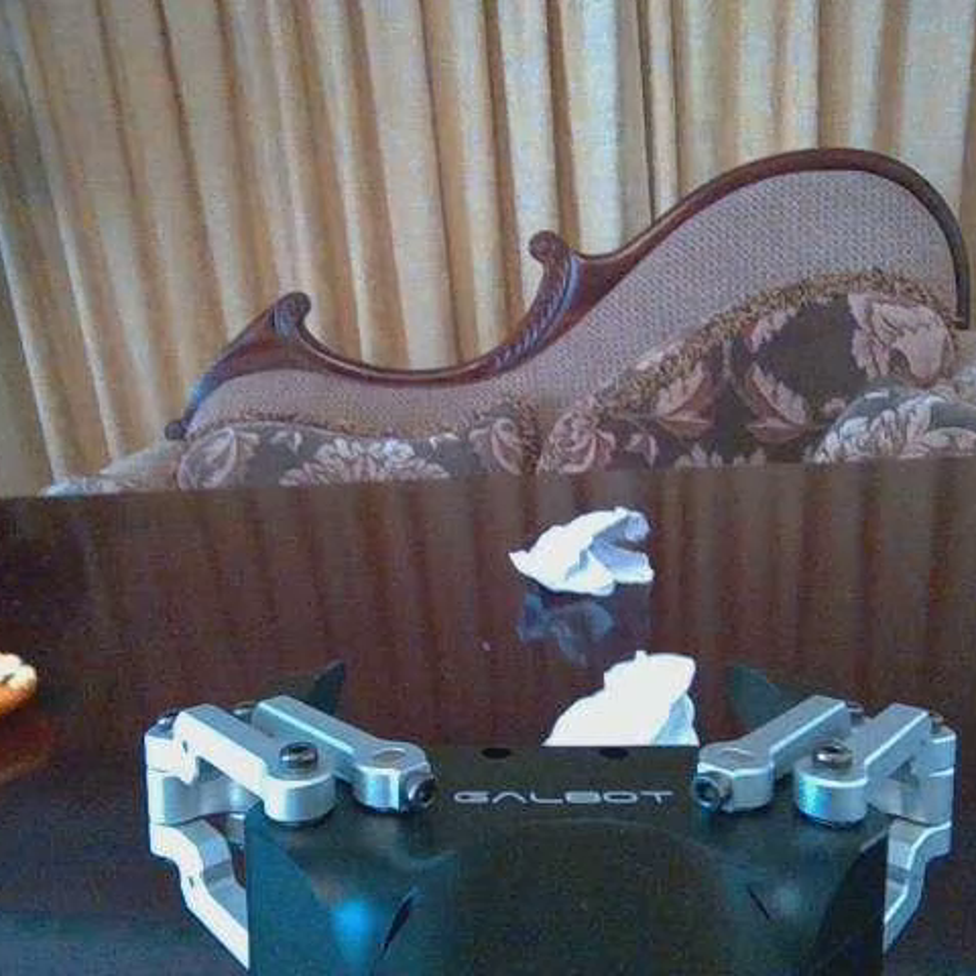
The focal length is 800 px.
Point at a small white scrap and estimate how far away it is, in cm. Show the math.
Position in the image: (576, 558)
Edges: (573, 522), (595, 594)
Size in pixels = √((595 - 573)² + (594 - 522)²) = 75 px
Real size ≈ 3.2 cm
Depth = focal length · real size / size in pixels = 800 · 3.2 / 75 = 34.1 cm
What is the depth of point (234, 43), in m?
2.067
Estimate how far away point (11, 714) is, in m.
0.295
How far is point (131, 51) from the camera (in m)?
2.097
